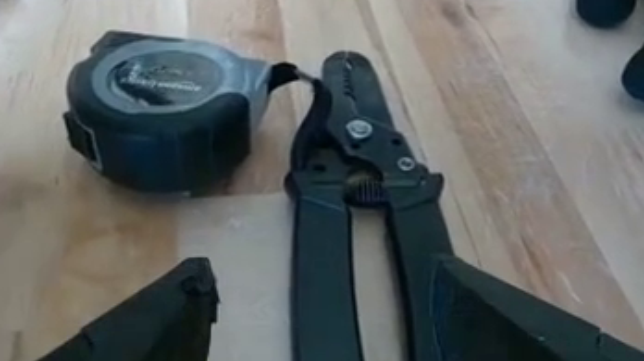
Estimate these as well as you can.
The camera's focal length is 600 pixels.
Q: How wide is the tape measure at (163, 112), for grasping purposes? Roughly is fine. Use a full sentence.
A: Side to side, the width of the tape measure at (163, 112) is about 6cm.
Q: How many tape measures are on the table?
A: There is one tape measure.
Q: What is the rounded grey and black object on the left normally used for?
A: Measuring lengths
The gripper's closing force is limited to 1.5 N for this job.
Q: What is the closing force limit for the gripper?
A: 1.5 N
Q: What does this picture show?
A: A tape measure and a black plier-like hand tool lie on a wooden surface, with dark gripper fingers reaching in from the bottom.
